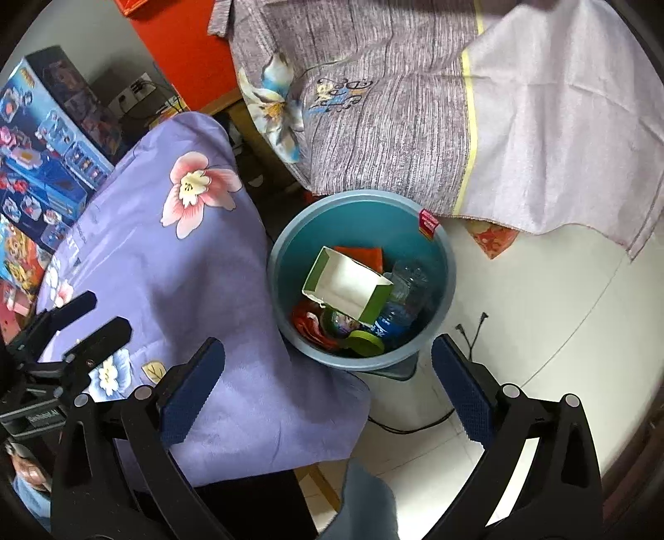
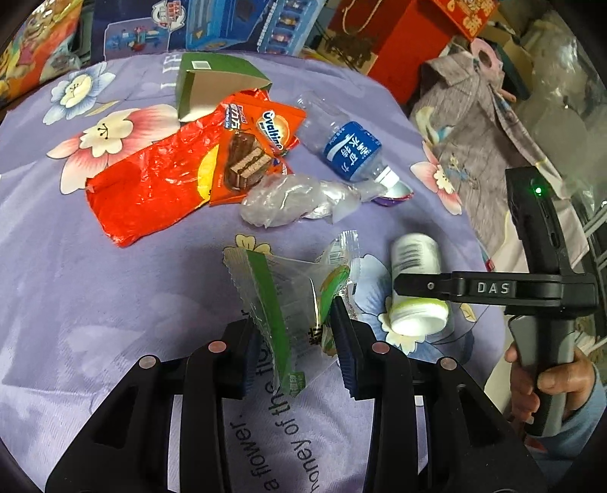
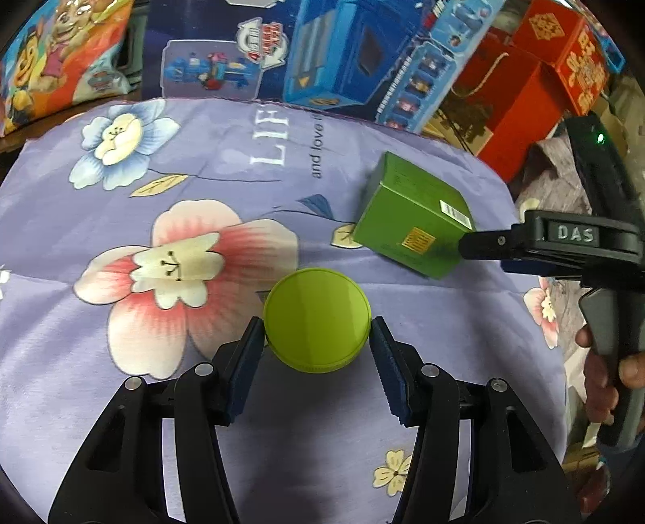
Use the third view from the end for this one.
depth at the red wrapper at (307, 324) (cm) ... 30.5
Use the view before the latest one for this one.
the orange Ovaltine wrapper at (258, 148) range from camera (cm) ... 15.6
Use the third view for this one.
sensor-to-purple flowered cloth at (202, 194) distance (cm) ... 20.4
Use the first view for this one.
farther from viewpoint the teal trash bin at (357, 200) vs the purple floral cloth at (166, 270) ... teal trash bin
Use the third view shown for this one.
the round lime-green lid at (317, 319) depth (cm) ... 12.0
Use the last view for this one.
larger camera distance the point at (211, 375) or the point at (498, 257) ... point at (498, 257)
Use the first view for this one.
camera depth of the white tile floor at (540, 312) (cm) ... 56.5
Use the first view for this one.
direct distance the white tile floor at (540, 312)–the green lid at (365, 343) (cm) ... 63.3
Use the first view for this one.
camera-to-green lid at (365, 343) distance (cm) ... 33.5
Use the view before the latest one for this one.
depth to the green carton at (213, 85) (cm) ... 19.0
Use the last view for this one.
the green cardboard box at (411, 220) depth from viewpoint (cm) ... 18.3
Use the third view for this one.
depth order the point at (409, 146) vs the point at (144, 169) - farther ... point at (409, 146)
